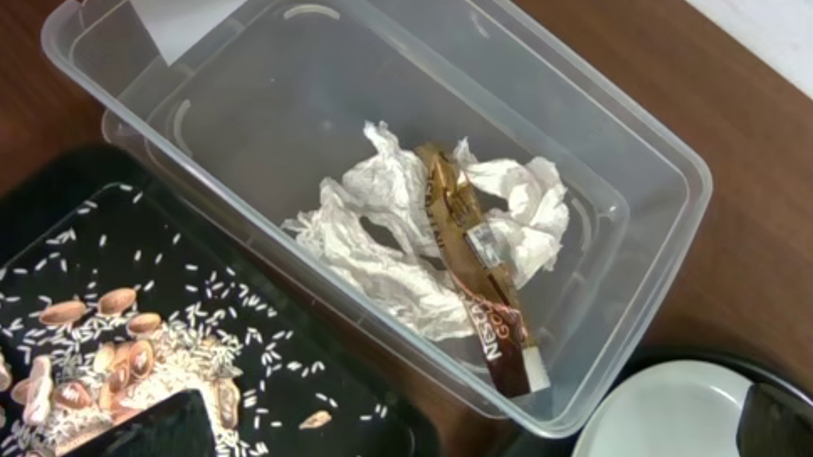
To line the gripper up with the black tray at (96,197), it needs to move 23.2 centimeters left.
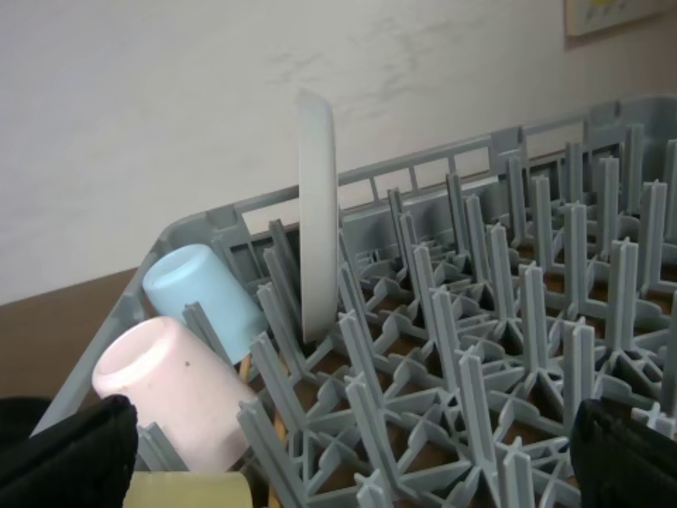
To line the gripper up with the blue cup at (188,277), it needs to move 12.3 centimeters left.
